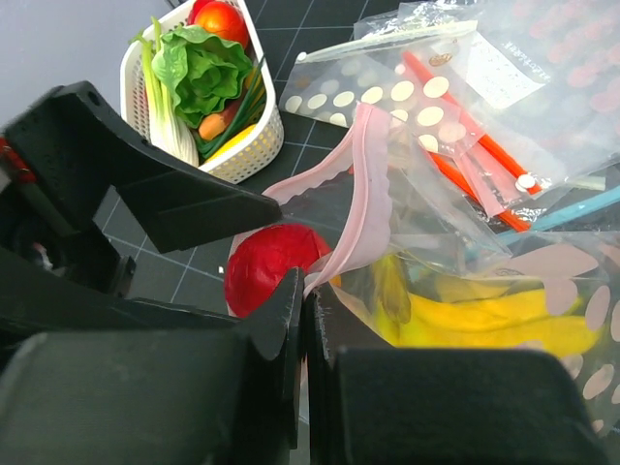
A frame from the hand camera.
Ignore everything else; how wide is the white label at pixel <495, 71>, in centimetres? 5 centimetres
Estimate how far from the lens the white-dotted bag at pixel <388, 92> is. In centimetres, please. 48 centimetres
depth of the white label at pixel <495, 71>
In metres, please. 0.45 metres
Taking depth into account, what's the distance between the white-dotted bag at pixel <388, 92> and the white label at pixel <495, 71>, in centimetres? 13 centimetres
